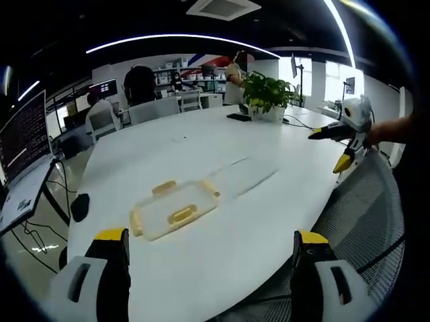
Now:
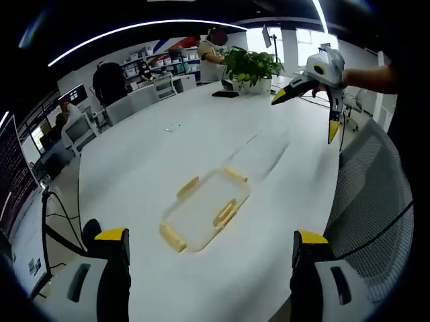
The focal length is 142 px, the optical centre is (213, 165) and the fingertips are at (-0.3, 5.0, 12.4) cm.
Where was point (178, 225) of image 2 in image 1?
[145, 216]
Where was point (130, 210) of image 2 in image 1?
[116, 195]
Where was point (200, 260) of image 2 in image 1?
[151, 248]
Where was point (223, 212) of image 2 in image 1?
[179, 213]
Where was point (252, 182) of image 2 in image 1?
[223, 198]
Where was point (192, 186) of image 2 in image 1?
[168, 187]
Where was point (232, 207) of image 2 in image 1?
[191, 212]
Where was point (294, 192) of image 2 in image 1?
[263, 215]
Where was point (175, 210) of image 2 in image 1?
[150, 204]
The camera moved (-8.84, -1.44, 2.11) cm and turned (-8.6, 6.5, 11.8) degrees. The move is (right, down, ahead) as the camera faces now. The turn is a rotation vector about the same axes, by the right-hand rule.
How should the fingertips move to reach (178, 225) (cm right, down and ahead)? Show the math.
Match in image 1: (145, 216)
Lens distortion: too large to triangulate
Depth by eye ~ 24.6 cm
Right of the camera ~ -6.6 cm
Down from the camera ~ 11.3 cm
From the fingertips = (right, down, depth) - fingertips = (-6.6, 11.3, 24.6) - (-0.3, 5.0, 12.4) = (-6.3, 6.3, 12.2) cm
Is that point where the fingertips would close? no
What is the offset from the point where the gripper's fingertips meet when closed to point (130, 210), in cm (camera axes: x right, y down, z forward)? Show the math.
Match in image 1: (116, 195)
Lens distortion: too large to triangulate
Depth by eye ~ 28.1 cm
Right of the camera ~ -19.3 cm
Down from the camera ~ 10.4 cm
From the fingertips = (right, down, depth) - fingertips = (-19.3, 10.4, 28.1) - (-0.3, 5.0, 12.4) = (-19.0, 5.4, 15.7) cm
Is that point where the fingertips would close? no
